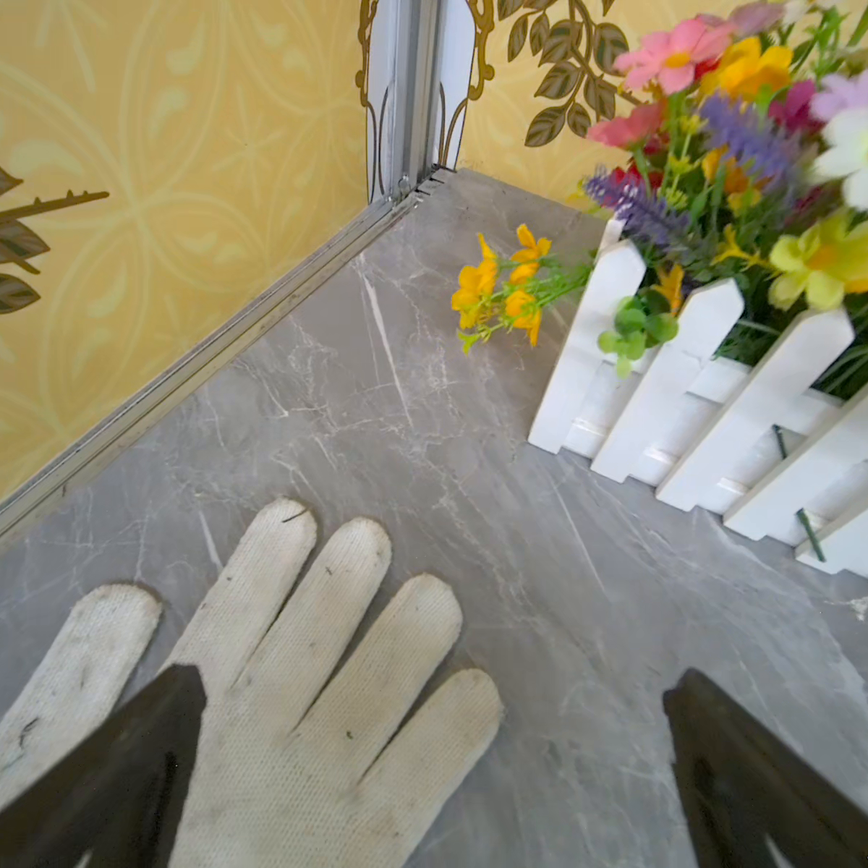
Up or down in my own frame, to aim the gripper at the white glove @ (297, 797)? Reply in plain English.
For pointing at the white glove @ (297, 797), the required vertical shift in the gripper's own frame is down.

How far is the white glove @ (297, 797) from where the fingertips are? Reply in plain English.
The distance separating the white glove @ (297, 797) from the fingertips is 10.4 cm.

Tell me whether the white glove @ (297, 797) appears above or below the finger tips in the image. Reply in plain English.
In the image, the white glove @ (297, 797) is below the finger tips.

